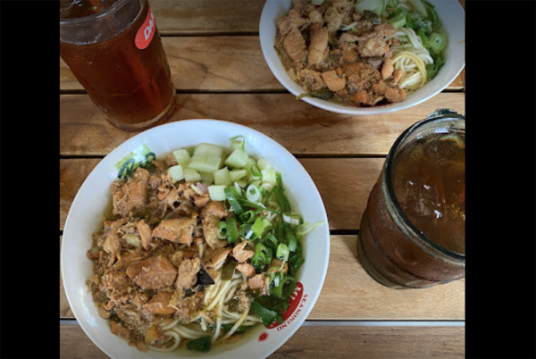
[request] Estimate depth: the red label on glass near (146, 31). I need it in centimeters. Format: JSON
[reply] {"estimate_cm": 43.8}
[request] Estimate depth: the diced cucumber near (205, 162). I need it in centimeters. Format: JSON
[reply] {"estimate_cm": 44.9}
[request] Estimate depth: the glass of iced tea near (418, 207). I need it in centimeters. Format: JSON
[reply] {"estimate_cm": 35.5}
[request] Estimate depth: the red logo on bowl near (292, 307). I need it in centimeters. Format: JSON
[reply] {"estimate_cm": 40.5}
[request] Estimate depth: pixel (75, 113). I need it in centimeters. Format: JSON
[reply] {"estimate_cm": 52.0}
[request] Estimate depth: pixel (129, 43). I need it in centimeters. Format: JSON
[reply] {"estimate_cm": 43.0}
